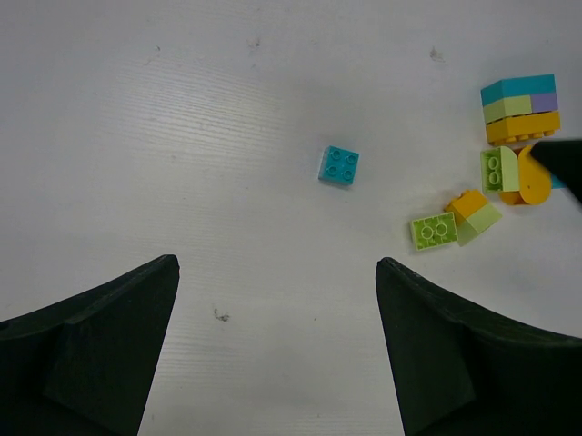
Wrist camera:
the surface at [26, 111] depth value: 12.6 inches.
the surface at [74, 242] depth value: 12.8 inches.
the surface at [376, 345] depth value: 14.7 inches.
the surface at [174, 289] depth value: 5.7 inches.
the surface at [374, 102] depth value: 14.5 inches.
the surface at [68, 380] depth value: 3.1 inches.
